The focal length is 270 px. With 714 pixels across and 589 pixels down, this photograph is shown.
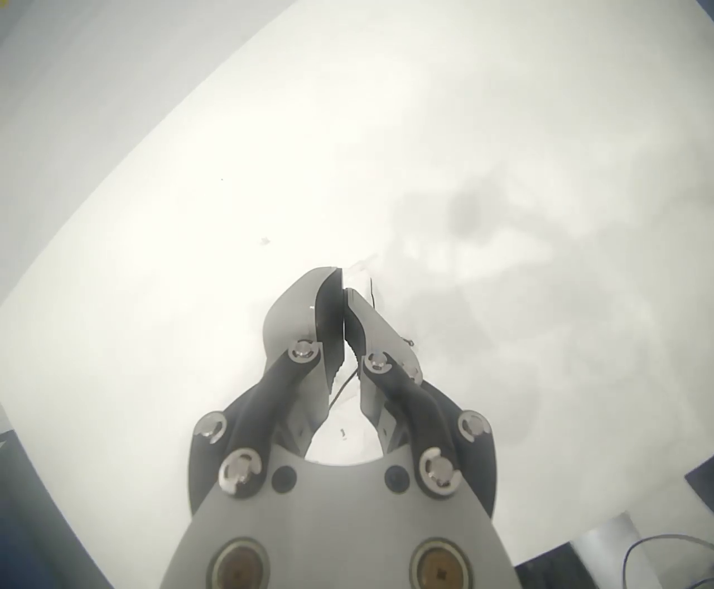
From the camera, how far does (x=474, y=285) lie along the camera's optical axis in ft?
0.774

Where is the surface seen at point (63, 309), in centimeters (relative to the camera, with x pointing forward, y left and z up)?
(32.5, 36.9, -2.0)

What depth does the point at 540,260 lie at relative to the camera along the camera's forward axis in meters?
0.225

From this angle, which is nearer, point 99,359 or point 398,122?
point 398,122

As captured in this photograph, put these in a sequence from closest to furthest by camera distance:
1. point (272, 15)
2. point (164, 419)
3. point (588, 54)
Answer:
point (588, 54) → point (272, 15) → point (164, 419)

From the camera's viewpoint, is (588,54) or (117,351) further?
(117,351)

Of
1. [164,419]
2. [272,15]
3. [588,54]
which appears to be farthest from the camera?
[164,419]

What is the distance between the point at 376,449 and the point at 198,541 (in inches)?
9.56

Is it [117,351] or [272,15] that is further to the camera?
[117,351]

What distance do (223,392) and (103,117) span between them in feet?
1.187

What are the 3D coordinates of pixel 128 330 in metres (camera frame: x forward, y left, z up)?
(0.309, 0.262, -0.043)

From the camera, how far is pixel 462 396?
0.243 m

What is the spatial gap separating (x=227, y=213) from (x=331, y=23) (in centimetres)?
21.1

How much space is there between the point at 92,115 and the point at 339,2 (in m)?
0.322

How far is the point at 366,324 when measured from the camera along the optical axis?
102 mm

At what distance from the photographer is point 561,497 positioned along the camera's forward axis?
0.761ft

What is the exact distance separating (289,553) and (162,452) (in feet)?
1.202

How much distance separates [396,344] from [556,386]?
0.734 ft

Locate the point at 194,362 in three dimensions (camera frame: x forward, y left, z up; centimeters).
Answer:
(29.5, 17.1, -7.7)

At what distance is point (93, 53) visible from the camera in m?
0.305

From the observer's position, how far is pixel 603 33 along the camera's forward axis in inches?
7.96

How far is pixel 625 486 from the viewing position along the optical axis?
22.1 cm

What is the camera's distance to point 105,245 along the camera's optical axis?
0.997 ft
